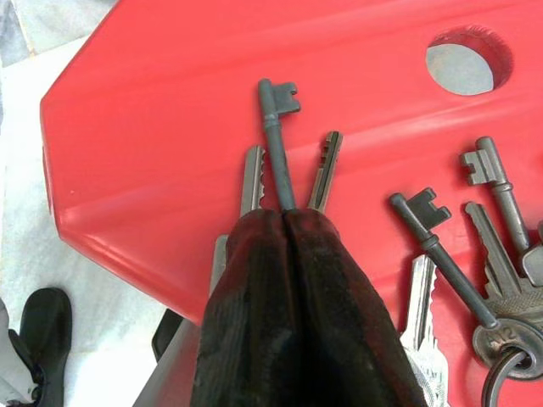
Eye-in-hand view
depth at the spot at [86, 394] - 51.4 cm
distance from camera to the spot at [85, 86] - 12.0 cm
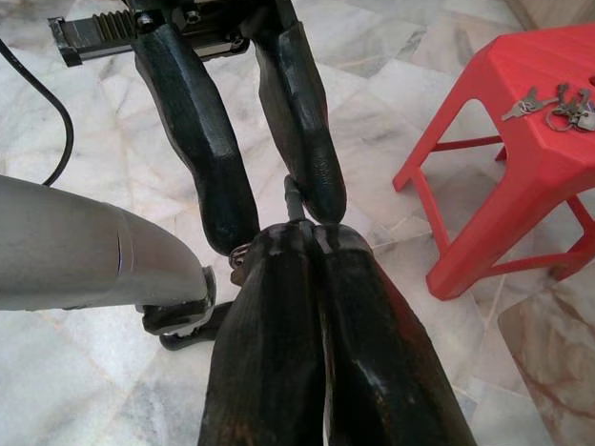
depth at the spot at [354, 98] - 111.7 cm
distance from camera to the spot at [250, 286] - 7.1 cm
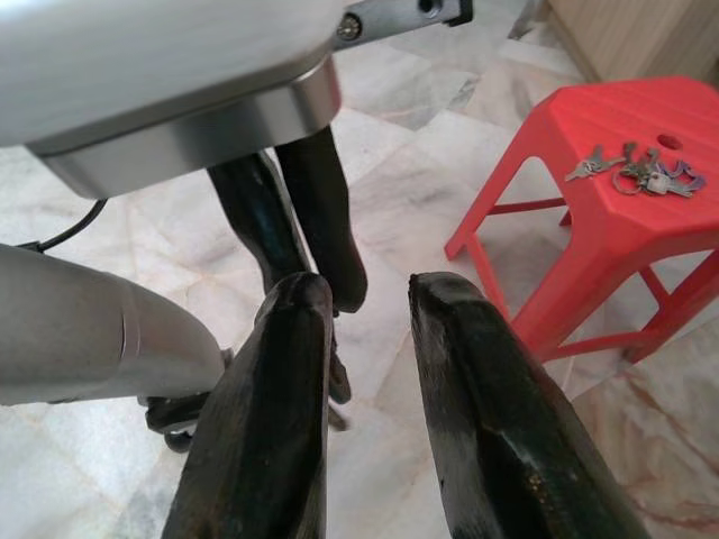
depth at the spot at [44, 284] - 25.8 cm
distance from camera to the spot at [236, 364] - 7.4 cm
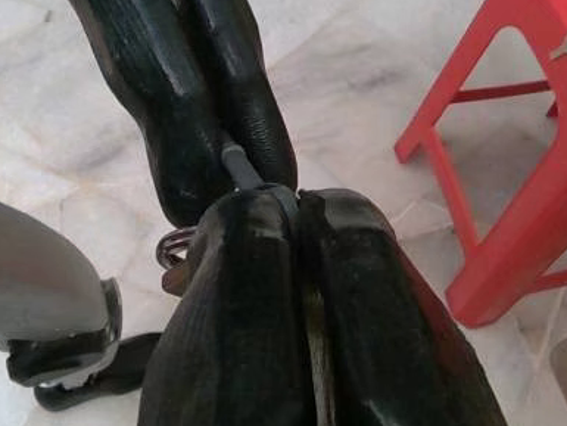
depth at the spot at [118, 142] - 101.6 cm
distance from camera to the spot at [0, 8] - 115.9 cm
